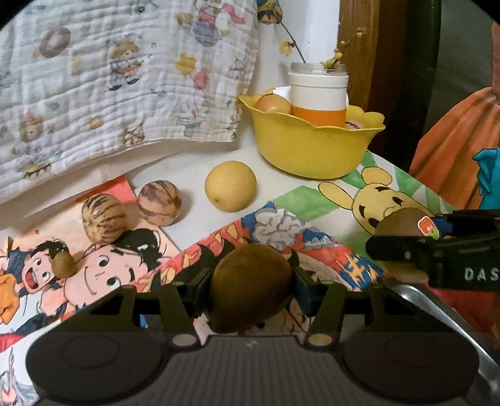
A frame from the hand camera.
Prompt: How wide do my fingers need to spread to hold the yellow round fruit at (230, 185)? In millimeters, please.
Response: 58

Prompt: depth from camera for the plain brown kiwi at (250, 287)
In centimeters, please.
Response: 11.9

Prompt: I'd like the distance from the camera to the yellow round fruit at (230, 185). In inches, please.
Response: 9.5

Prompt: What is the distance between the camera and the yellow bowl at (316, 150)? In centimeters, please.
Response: 26.8

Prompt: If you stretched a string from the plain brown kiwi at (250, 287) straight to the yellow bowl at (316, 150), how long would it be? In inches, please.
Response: 8.1

